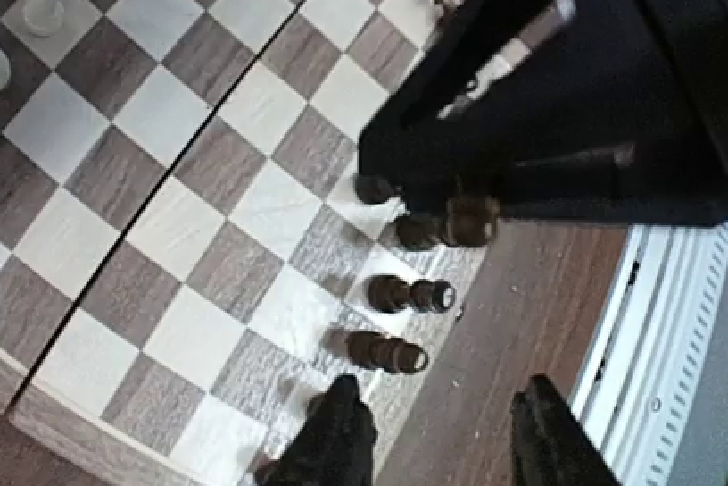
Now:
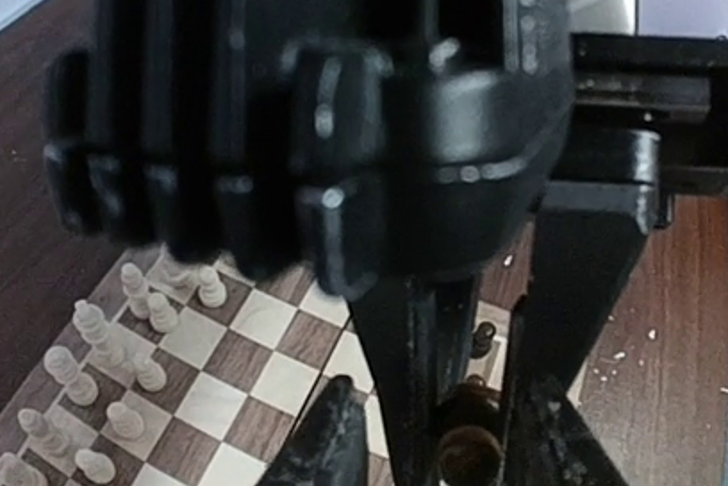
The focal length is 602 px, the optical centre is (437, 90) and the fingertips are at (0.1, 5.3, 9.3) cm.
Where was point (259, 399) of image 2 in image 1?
[217, 20]
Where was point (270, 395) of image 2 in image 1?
[231, 19]
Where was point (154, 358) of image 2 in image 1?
out of view
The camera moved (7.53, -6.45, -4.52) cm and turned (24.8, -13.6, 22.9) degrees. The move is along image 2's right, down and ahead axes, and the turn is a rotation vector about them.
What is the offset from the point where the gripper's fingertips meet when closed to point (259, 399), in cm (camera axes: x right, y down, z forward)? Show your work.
Match in image 1: (217, 20)
Lens distortion: too large to triangulate
Depth by eye ~ 28.1 cm
Right of the camera ~ -9.4 cm
Down from the camera ~ 16.3 cm
From the fingertips = (right, down, depth) - fingertips = (-9.4, 16.3, 28.1) - (0.1, 5.3, 9.3) = (-9.5, 11.0, 18.8) cm
Between the fingers? no
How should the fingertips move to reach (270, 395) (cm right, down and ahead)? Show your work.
Match in image 1: (231, 19)
Lens distortion: too large to triangulate
Depth by eye ~ 28.4 cm
Right of the camera ~ -8.9 cm
Down from the camera ~ 16.2 cm
From the fingertips = (right, down, depth) - fingertips = (-8.9, 16.2, 28.4) - (0.1, 5.3, 9.3) = (-9.0, 10.9, 19.1) cm
Between the fingers? no
